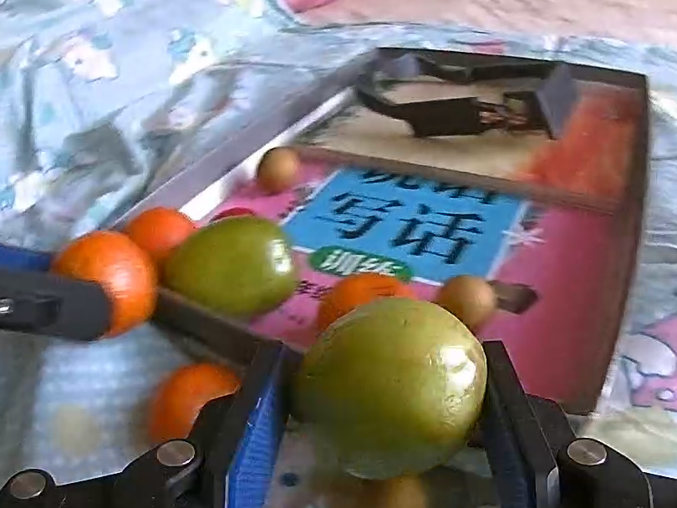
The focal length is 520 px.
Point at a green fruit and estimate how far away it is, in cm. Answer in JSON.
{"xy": [389, 386], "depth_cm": 9.7}
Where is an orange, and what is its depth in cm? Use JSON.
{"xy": [105, 257], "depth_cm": 15.7}
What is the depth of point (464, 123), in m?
0.297
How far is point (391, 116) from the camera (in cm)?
32.2
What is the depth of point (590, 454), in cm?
7.5
